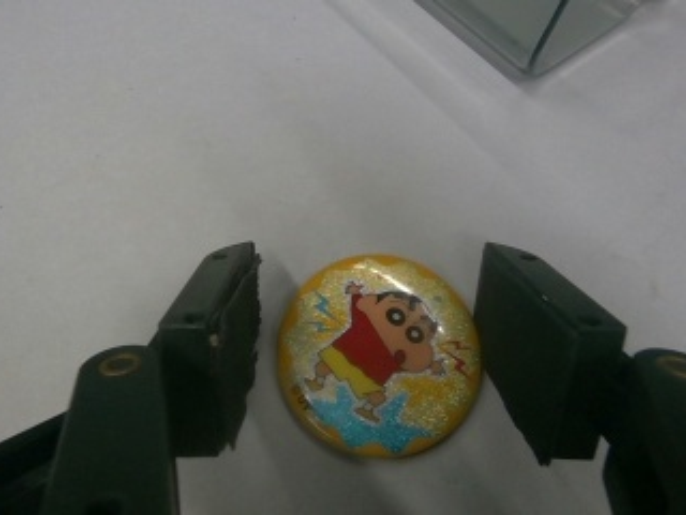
<question>To grasp the round yellow badge, what opening width is needed, in cm?</question>
<answer>4.1 cm</answer>
<question>Estimate depth: the round yellow badge. Use cm.</question>
<answer>9.8 cm</answer>
